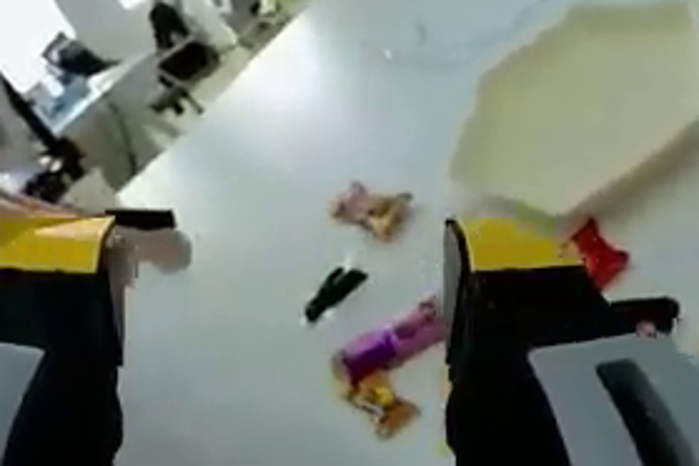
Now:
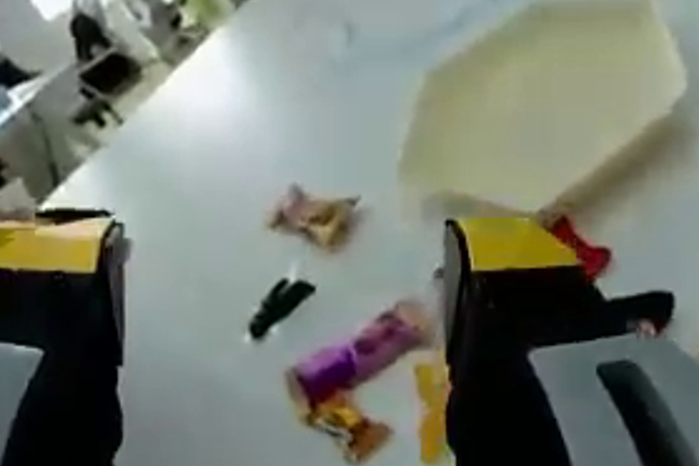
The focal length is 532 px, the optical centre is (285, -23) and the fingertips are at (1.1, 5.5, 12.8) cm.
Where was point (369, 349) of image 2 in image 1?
[409, 334]
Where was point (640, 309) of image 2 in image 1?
[642, 312]
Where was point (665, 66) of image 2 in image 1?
[698, 73]
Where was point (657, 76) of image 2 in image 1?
[690, 83]
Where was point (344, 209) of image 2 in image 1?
[399, 203]
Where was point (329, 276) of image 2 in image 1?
[381, 265]
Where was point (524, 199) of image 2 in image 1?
[555, 201]
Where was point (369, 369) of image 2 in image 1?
[408, 351]
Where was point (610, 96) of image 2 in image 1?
[644, 102]
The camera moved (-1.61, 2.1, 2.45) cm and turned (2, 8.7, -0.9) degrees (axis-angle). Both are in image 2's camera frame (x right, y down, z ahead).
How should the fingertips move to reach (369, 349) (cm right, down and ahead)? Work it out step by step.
Match in image 1: (409, 334)
Lens distortion: too large to triangulate
Depth ~ 22.3 cm
Right of the camera ~ 4.3 cm
Down from the camera ~ 19.2 cm
From the fingertips = (right, down, depth) - fingertips = (4.3, 19.2, 22.3) - (1.1, 5.5, 12.8) = (3.2, 13.7, 9.5) cm
If I closed now, would that point be between the fingertips? no
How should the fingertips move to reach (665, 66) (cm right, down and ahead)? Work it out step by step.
Match in image 1: (698, 73)
Lens distortion: too large to triangulate
Depth ~ 26.2 cm
Right of the camera ~ 23.3 cm
Down from the camera ~ 5.5 cm
From the fingertips = (right, down, depth) - fingertips = (23.3, 5.5, 26.2) - (1.1, 5.5, 12.8) = (22.2, 0.0, 13.4) cm
If I closed now, would that point be between the fingertips? no
